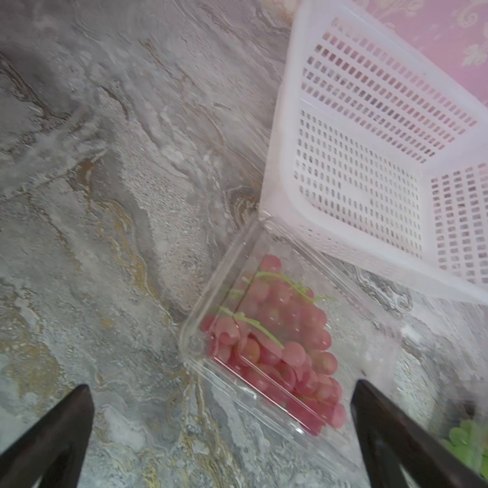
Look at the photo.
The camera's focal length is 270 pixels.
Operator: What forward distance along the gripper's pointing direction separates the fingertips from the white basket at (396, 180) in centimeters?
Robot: 33.7
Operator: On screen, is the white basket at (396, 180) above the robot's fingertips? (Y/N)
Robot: Y
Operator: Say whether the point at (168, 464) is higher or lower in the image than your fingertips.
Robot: lower
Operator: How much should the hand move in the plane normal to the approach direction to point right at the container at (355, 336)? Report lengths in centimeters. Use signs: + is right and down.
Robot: [15.0, 14.5]
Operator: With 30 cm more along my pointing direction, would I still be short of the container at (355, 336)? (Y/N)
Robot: N
